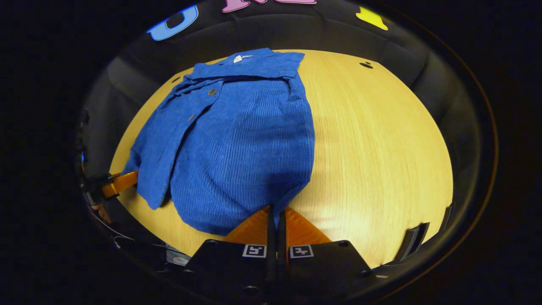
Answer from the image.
[request] How far off is the spot at pixel (x=313, y=161) from the table at (x=381, y=148) in cm? Roughly is fine. Just the number.
[reply] 12
[request] How far does the camera sit from the table at (x=381, y=148) in cm? Roughly is fine. Just the number.
[reply] 15
[request] Say the depth of the spot at pixel (x=373, y=108). In cm, please. Roughly is fine. Just the number.
[reply] 19
[request] Please tell me the depth of the spot at pixel (x=328, y=158) as seen from the camera. In cm, please. Roughly is fine. Just the number.
[reply] 16
[request] Pick the nearer of the spot at pixel (x=222, y=88) and the spot at pixel (x=363, y=156).
[reply] spot at pixel (x=363, y=156)
[request] What is the depth value of the spot at pixel (x=299, y=74) in cm? Roughly is fine. Just the number.
[reply] 26
[request] the spot at pixel (x=294, y=253) or the spot at pixel (x=313, y=161) nearer to camera
[reply] spot at pixel (x=294, y=253)
